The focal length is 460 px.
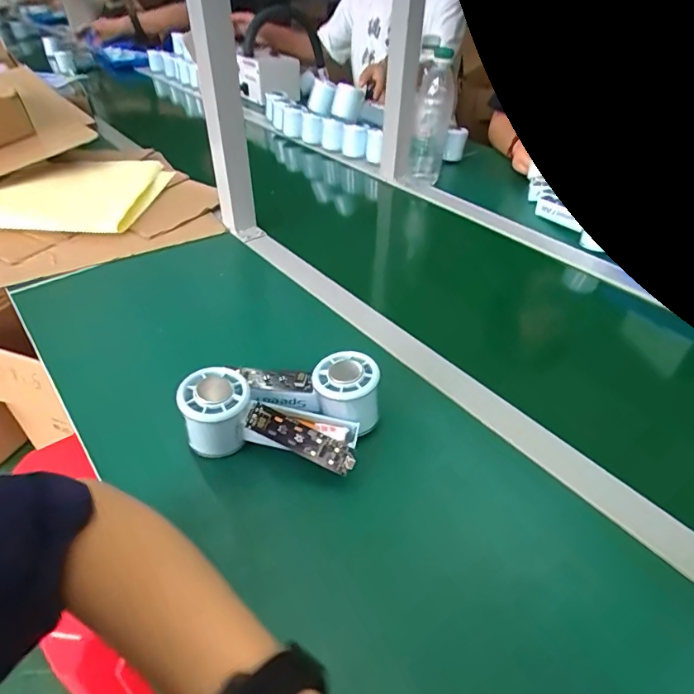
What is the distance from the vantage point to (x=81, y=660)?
18.94 inches

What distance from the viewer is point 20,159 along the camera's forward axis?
765 mm

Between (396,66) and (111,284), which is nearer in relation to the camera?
(111,284)

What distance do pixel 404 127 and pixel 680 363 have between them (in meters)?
0.593

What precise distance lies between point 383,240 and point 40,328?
623 millimetres

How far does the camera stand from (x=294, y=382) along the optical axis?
0.409 m

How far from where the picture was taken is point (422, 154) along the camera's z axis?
84.6 cm

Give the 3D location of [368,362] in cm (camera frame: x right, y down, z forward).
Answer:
(1.9, 1.4, 40.5)

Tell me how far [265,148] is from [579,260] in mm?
1006

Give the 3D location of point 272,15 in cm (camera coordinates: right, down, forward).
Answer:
(-21.6, -96.0, 132.1)

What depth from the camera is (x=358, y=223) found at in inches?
41.02

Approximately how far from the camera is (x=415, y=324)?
1.090 m

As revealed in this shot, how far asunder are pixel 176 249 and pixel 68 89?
68.0 cm

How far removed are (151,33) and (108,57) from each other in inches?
8.72

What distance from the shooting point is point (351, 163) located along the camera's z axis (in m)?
0.993

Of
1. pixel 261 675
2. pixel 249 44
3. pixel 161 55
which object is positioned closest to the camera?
pixel 261 675

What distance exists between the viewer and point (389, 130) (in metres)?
0.824

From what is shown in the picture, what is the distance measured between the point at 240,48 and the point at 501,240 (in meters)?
0.933

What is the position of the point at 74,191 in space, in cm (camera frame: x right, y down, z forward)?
(-48.7, -27.8, 81.6)

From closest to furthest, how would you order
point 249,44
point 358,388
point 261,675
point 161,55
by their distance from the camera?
point 261,675 → point 358,388 → point 249,44 → point 161,55

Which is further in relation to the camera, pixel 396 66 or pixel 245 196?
pixel 396 66

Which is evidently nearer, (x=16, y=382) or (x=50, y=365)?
(x=50, y=365)

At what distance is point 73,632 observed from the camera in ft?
1.532
